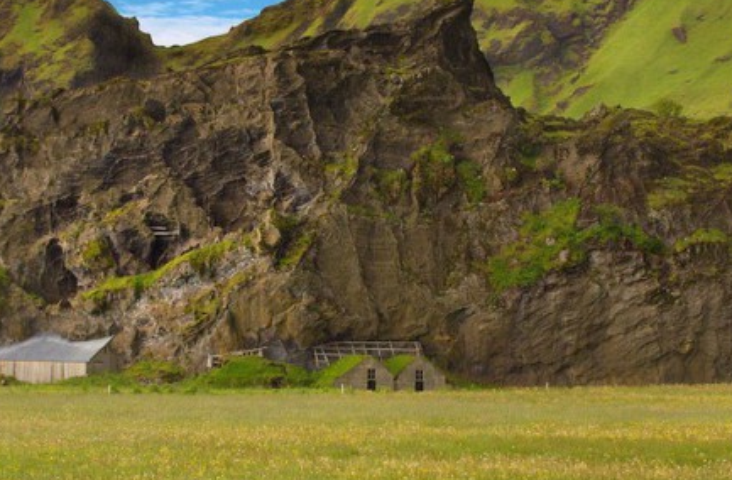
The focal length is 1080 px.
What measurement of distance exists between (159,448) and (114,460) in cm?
385

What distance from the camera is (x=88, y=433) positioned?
43.2 meters

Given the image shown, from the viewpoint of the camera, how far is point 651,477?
95.7 ft

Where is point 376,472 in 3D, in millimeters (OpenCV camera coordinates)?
(266, 6419, 30082)

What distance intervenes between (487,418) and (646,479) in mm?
23319

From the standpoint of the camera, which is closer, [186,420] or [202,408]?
[186,420]

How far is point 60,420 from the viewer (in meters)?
51.1

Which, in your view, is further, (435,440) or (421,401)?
(421,401)

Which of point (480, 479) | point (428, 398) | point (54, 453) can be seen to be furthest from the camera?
point (428, 398)

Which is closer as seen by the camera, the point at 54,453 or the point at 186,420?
the point at 54,453

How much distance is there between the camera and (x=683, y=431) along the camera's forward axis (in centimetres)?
4347

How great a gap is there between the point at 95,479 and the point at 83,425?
2006 centimetres

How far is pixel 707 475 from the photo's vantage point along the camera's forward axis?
97.3 ft

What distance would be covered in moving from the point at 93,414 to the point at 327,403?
660 inches

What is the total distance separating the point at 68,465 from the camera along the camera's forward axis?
3183 centimetres

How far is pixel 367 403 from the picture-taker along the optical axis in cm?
6749

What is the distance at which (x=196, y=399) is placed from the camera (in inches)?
2861

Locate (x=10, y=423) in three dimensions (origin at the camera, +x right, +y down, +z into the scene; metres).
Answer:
(-15.94, 8.25, 48.05)

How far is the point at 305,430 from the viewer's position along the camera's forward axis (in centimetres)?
4406

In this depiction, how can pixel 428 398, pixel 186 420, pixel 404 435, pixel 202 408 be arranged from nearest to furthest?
pixel 404 435 → pixel 186 420 → pixel 202 408 → pixel 428 398

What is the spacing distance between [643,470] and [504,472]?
3.84 meters

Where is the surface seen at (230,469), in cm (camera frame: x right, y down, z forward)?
(-391, 660, 3118)

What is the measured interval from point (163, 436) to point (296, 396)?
3665cm
